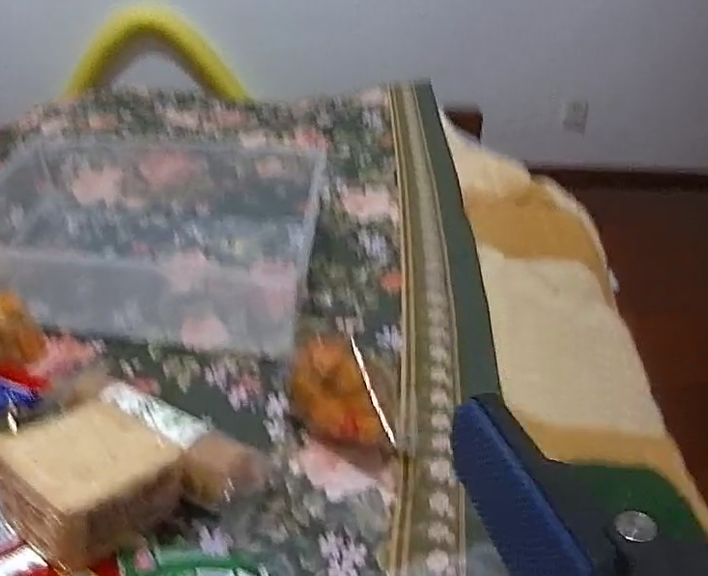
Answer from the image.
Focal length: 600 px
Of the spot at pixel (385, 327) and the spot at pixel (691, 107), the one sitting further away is the spot at pixel (691, 107).
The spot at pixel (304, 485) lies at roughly 29.5 cm from the camera.
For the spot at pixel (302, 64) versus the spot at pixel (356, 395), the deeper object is the spot at pixel (302, 64).
